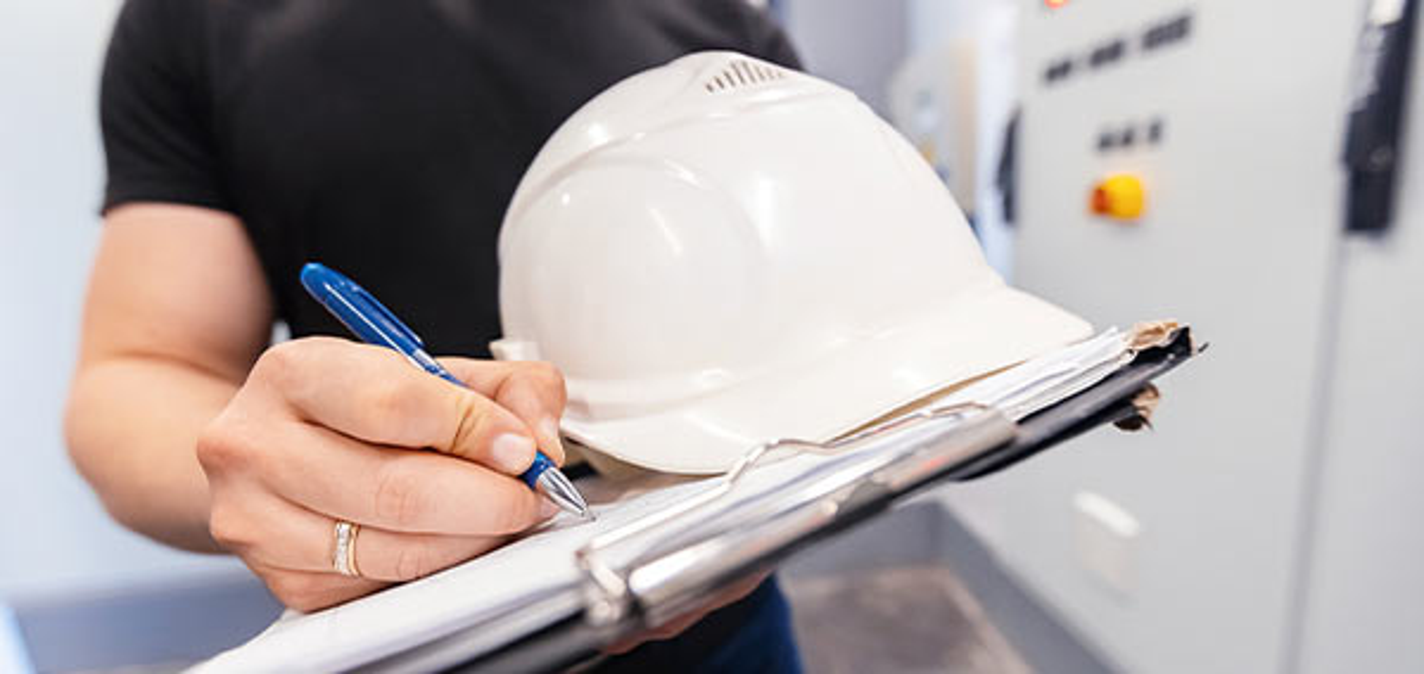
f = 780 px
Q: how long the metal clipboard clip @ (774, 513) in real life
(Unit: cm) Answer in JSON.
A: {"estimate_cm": 11.9}
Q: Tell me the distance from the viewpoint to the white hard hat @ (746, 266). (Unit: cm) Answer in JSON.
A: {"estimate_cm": 32.4}
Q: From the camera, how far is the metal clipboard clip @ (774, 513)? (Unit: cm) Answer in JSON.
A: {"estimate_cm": 20.4}
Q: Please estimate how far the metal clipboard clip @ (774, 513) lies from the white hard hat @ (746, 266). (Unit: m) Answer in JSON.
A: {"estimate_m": 0.141}
